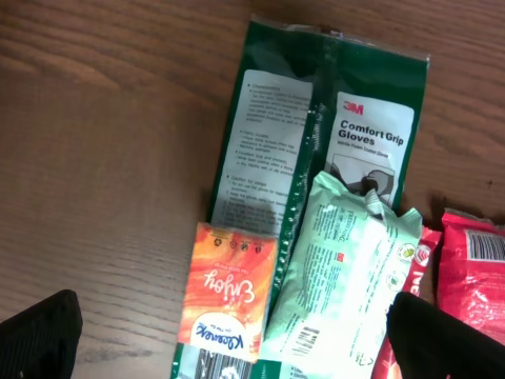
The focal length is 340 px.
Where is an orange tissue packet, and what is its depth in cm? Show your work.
Location: (233, 263)
Opposite edges: (217, 352), (239, 231)
Apparent span = √((239 − 217)² + (352 − 231)²) = 123 px
Actual span ≈ 7.4 cm
Distance from the camera = focal length × actual span ÷ apparent span = 340 × 7.4 ÷ 123 = 20.5 cm
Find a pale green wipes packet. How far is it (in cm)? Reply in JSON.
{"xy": [359, 241], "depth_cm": 21.4}
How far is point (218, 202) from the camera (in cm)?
24.2
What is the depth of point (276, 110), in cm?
24.6
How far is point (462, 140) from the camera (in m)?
0.260
